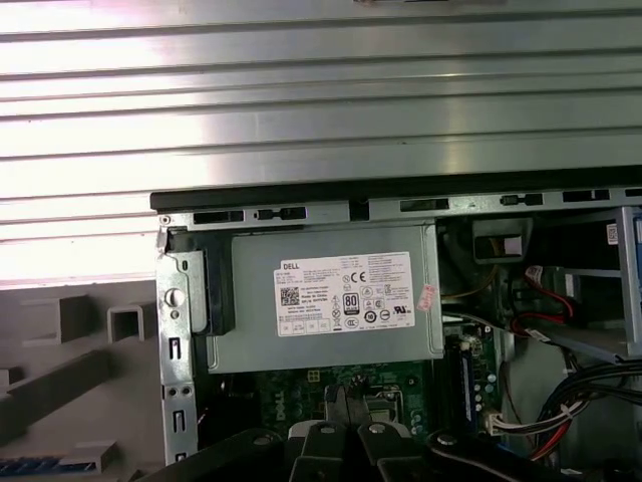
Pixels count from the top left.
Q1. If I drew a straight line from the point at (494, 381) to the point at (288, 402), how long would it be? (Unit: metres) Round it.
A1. 0.19 m

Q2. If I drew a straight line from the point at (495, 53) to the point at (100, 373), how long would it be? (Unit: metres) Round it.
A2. 0.48 m

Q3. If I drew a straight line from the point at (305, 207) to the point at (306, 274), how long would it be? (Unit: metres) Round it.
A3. 0.04 m

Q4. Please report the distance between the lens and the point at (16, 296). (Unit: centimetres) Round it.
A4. 37 cm

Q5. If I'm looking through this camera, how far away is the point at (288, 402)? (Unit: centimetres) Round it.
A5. 36 cm

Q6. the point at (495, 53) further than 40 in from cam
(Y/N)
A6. N

